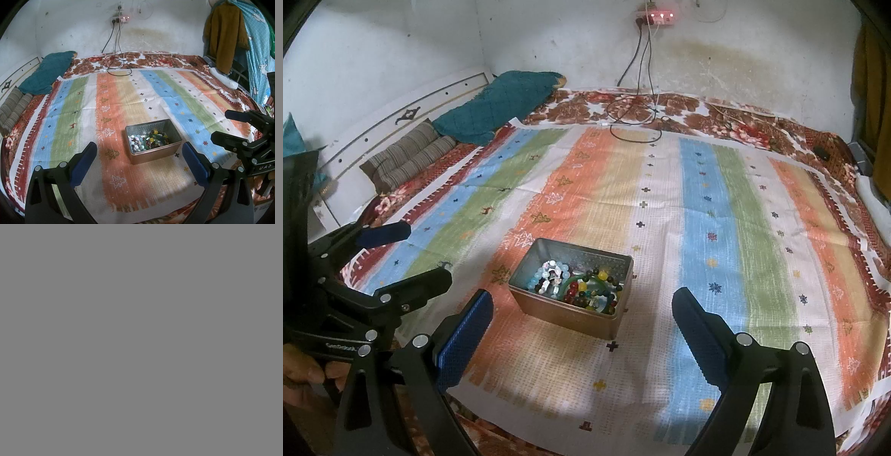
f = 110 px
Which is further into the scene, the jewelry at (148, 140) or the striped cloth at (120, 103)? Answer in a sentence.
The striped cloth is further away.

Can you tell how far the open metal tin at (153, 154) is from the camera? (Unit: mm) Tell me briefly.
254 mm, roughly.

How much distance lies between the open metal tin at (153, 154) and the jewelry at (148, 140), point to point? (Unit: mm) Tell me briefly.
Roughly 74 mm in a straight line.

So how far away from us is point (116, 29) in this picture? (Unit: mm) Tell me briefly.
Estimated at 784 mm.

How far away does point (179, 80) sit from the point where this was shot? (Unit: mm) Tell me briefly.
Maybe 717 mm.

